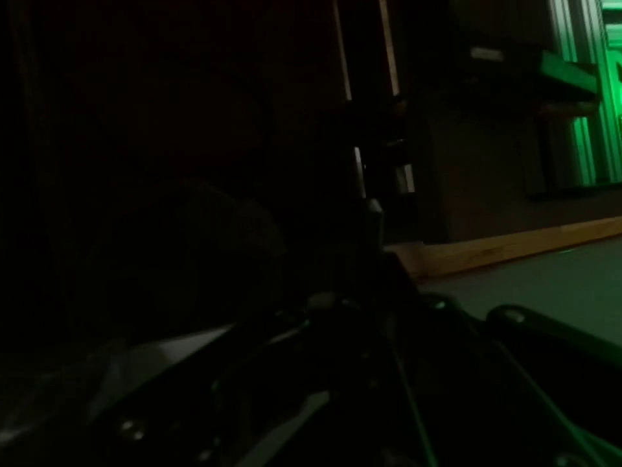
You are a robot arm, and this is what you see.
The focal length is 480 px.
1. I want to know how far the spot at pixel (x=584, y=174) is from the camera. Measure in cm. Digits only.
26.9
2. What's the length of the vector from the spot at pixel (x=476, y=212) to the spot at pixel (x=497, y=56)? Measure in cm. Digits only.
8.7
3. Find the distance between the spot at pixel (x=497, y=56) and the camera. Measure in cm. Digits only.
27.3
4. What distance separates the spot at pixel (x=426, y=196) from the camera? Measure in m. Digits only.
0.285
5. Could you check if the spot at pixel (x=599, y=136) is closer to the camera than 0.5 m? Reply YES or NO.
YES.
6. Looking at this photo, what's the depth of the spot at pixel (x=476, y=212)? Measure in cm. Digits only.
28.5
